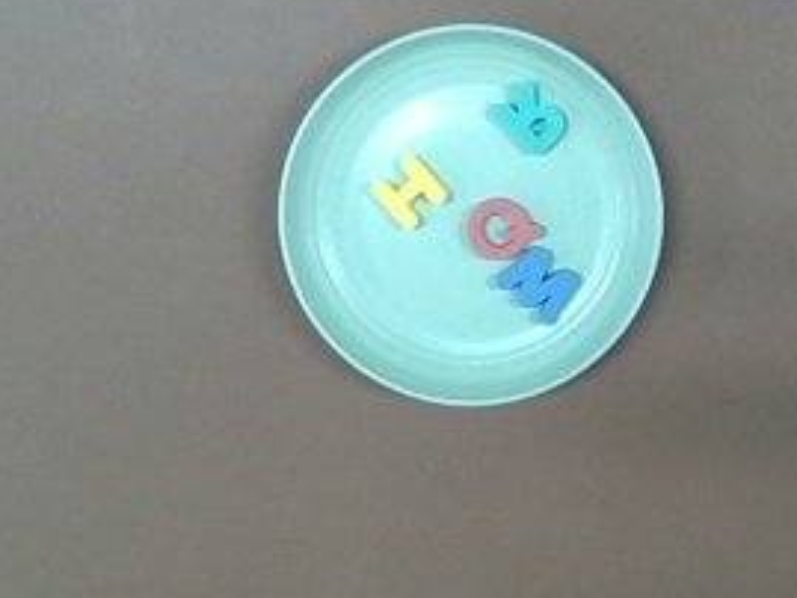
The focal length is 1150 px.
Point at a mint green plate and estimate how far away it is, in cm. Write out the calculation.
Location: (413, 309)
Edges: (279, 214), (662, 214)
Size in pixels = 662 - 279 = 383 px
Real size ~ 19.9 cm
Depth = focal length * real size / size in pixels = 1150 * 19.9 / 383 = 59.8 cm
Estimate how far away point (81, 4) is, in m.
0.61
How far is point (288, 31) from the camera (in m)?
0.61
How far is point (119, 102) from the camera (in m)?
0.62
